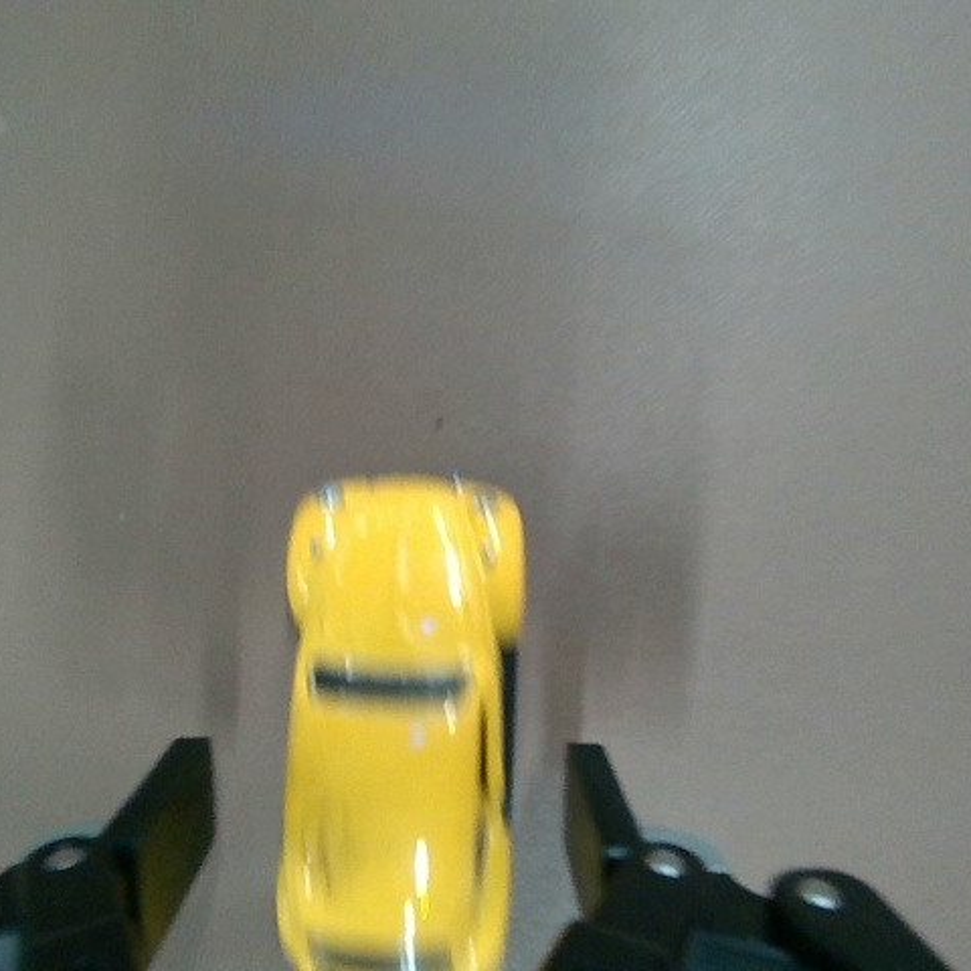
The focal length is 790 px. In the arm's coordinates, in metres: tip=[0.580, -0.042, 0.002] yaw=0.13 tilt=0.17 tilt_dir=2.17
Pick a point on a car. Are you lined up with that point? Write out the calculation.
Car: at (399, 707)
Spot straight below the gripper: (394, 773)
Error right in the image ≈ 0.006 m
Error up in the image ≈ 0.021 m
Image right, in the arm's axes = (cos(yaw), sin(yaw)) = (cos(0.13), sin(0.13)) = (0.992, 0.130)
Image up, in the arm's axes = (-sin(yaw), cos(yaw)) = (-0.130, 0.992)
Move = error right × image right + error up × image up = 0.006 × (0.992, 0.130) + 0.021 × (-0.130, 0.992) = (0.003, 0.022) m
New position = tip + move = (0.580, -0.042) + (0.003, 0.022) = (0.583, -0.020) m
Distance to move = √(0.003² + 0.022²) = 0.022 m
Lined up (within 0.02 m)? 0.022 ≥ 0.02, so no
